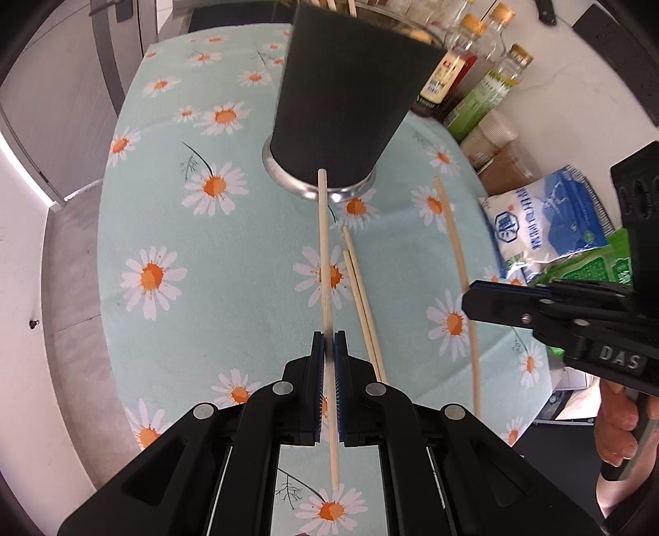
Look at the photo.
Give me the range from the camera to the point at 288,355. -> roughly 18.3 cm
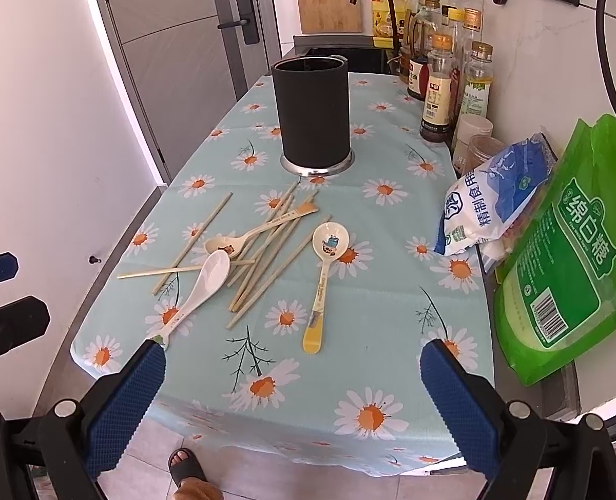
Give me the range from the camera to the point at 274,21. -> roughly 111.3 cm
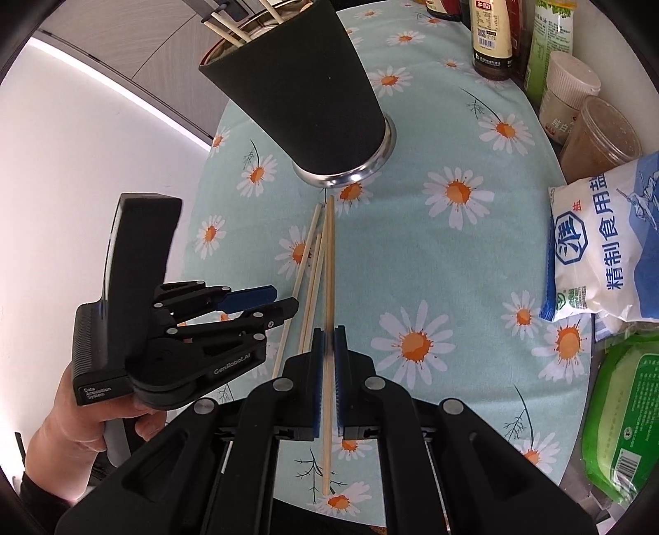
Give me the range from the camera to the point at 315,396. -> roughly 7.6 cm
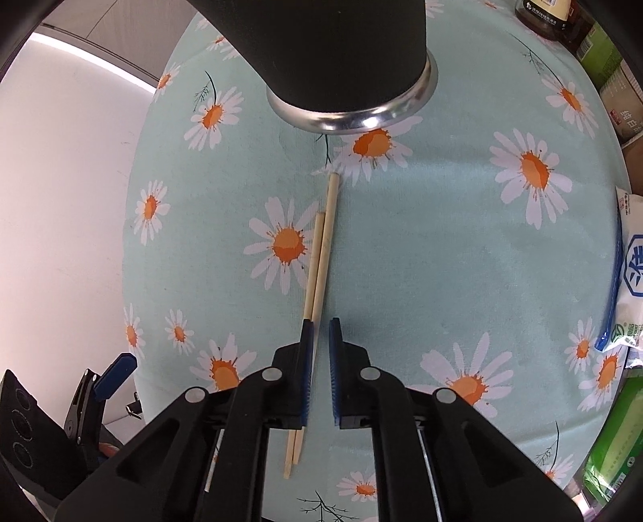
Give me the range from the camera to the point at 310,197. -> roughly 13.6 cm
